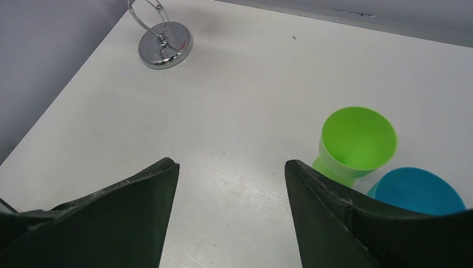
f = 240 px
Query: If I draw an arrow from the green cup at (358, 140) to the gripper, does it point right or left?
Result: Left.
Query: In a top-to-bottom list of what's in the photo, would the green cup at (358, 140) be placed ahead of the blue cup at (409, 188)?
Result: Yes.
